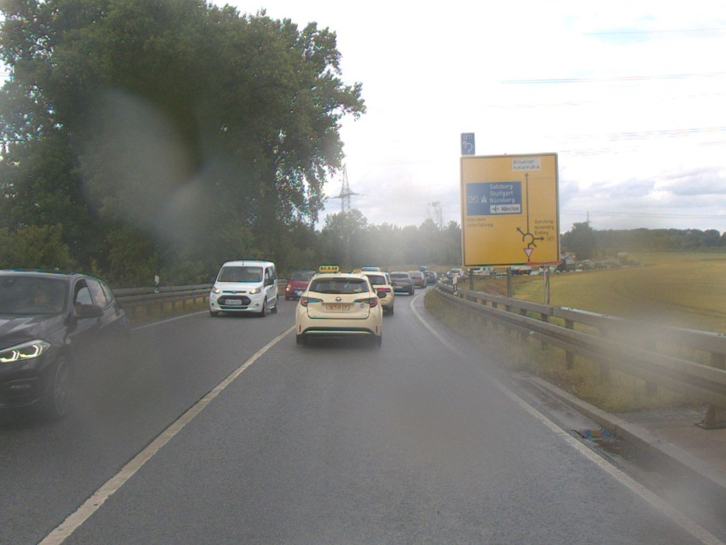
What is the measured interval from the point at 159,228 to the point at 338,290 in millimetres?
51949

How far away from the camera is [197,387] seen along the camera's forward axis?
1194 centimetres

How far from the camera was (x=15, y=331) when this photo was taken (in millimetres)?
9295

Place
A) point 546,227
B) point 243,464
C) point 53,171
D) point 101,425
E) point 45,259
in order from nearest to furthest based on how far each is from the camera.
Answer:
point 243,464 < point 101,425 < point 45,259 < point 546,227 < point 53,171

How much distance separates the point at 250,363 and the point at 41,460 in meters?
7.61

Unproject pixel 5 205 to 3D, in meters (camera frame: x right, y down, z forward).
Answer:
(-27.97, -4.99, 71.62)

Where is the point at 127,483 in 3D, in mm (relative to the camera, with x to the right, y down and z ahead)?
(-1692, 1445, 6590)

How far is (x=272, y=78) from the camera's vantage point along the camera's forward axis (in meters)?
68.0

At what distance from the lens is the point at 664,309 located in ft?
246

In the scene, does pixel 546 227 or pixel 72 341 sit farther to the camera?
pixel 546 227

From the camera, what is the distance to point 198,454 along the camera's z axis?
7595 mm

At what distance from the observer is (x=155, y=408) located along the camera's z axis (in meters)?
9.93

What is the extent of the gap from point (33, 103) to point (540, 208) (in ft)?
182

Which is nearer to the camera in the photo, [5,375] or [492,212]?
[5,375]

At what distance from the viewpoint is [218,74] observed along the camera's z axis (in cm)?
6984

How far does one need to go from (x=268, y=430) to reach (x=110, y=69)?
60.9 metres

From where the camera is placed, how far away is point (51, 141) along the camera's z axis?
77.3 meters

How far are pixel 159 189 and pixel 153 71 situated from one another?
905cm

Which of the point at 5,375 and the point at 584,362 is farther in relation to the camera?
the point at 584,362

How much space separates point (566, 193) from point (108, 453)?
3271 cm

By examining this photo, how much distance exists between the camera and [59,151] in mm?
74655

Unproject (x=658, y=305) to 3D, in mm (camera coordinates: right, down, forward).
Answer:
(25069, 2670, 78054)

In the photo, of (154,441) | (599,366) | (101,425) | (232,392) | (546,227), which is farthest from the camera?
(546,227)
